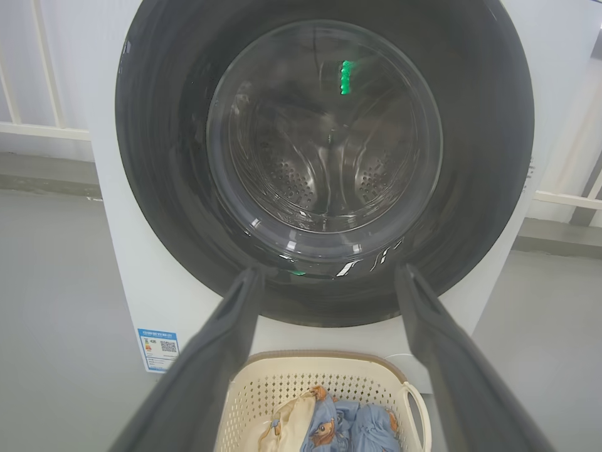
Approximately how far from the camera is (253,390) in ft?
1.726

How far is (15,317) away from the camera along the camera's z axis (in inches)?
29.54

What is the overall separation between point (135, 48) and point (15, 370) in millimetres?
661

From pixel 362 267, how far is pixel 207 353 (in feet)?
1.293

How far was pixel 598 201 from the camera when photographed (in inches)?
51.13

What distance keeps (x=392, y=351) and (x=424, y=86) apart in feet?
1.428

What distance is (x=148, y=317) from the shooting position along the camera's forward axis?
1.791ft

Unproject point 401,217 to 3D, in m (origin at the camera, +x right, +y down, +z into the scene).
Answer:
(0.151, -0.012, 0.450)

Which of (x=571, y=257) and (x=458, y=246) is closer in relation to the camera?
(x=458, y=246)

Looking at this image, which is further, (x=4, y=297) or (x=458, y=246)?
(x=4, y=297)

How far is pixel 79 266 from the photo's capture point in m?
0.949

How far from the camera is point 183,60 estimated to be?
35.6 centimetres

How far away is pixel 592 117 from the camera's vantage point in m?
1.191

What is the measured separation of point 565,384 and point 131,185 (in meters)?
0.978

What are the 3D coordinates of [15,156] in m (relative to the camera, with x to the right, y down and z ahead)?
(-1.293, -0.314, 1.514)

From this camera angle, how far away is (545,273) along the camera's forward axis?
1108 mm
